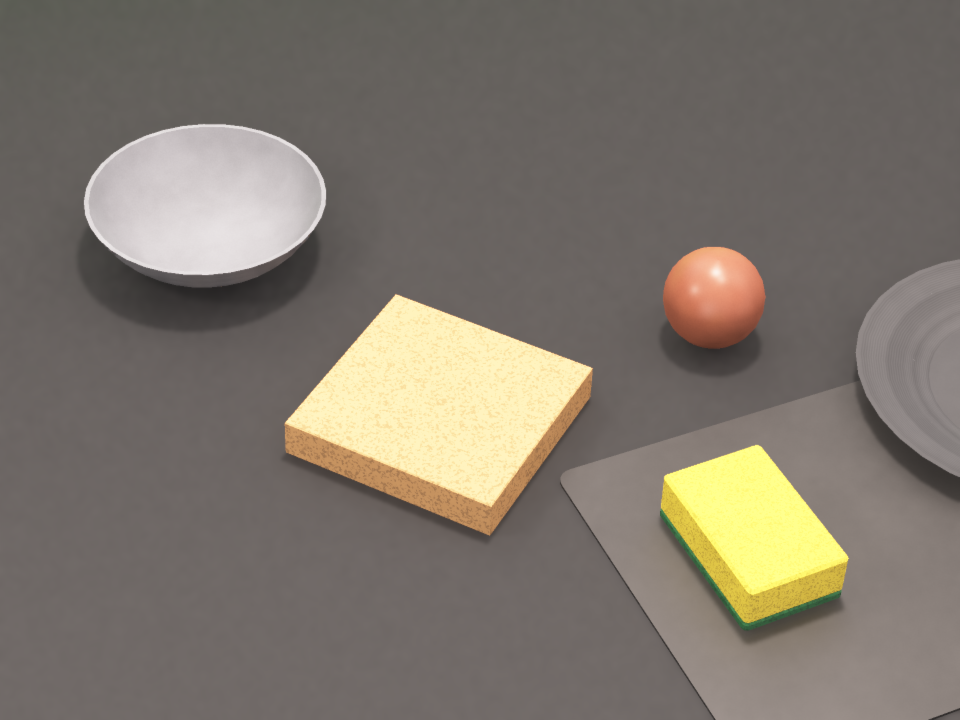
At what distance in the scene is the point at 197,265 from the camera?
1.525 metres

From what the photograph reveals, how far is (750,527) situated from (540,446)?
0.481ft

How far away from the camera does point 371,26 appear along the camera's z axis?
1.747m

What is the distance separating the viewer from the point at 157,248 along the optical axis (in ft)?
5.043

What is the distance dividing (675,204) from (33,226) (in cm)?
45.1

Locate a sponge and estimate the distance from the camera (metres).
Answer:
(753,537), 1.311 metres

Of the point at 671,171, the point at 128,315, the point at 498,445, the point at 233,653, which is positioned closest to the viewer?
the point at 233,653

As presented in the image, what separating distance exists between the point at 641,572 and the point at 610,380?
169 millimetres

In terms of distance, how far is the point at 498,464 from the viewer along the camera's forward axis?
136.3 centimetres

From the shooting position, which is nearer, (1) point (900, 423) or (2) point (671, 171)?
(1) point (900, 423)

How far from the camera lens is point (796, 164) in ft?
5.362

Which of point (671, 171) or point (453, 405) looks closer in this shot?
point (453, 405)

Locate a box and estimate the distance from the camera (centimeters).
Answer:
(440, 413), 139.4 centimeters

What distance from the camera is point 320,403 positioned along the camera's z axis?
1.397 metres

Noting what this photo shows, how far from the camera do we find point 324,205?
1.514m

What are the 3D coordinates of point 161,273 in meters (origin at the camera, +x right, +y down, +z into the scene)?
(-0.208, -0.056, 1.464)

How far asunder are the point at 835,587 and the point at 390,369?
12.33 inches

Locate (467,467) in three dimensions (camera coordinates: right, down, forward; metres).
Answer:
(-0.008, 0.065, 1.360)

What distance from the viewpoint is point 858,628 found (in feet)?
4.290
